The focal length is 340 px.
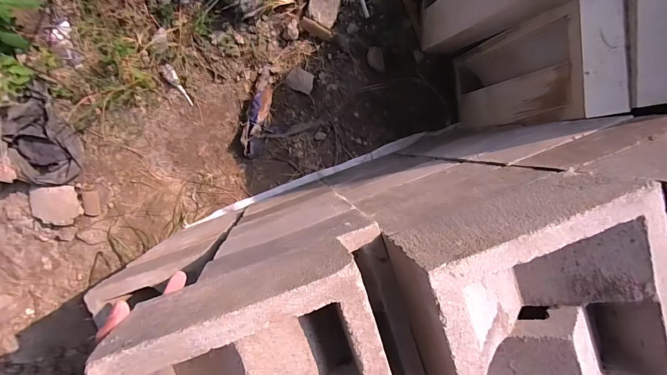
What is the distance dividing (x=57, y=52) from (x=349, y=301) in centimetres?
95.1

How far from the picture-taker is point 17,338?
100.2 cm

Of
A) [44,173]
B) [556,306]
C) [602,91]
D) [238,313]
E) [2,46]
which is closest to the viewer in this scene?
[238,313]

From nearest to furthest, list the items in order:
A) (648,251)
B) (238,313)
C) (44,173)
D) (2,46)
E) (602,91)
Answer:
1. (238,313)
2. (648,251)
3. (602,91)
4. (2,46)
5. (44,173)

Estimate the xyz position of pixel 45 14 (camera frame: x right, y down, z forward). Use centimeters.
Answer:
(-66.0, -39.6, 78.9)

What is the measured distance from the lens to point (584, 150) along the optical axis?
399 mm

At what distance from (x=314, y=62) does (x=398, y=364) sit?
739 mm

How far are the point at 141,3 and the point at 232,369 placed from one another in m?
0.89

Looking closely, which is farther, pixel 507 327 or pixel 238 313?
pixel 507 327

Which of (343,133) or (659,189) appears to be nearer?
(659,189)

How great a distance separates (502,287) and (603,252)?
0.280 ft

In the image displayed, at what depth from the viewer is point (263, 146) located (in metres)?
0.91

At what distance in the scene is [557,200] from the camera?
0.975 feet

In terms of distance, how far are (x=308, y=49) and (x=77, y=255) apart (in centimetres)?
83.2

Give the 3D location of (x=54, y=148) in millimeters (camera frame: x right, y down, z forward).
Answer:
(-681, -95, 837)

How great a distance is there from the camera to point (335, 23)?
2.813 ft

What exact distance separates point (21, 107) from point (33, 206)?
0.26 metres

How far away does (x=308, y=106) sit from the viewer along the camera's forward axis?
0.91 metres

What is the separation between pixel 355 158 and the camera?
95.0 cm

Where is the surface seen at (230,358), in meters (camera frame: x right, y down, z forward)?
(-0.077, 0.128, 0.257)

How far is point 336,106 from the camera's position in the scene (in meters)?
0.92

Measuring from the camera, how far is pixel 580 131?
488 mm

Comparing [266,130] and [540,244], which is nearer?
[540,244]
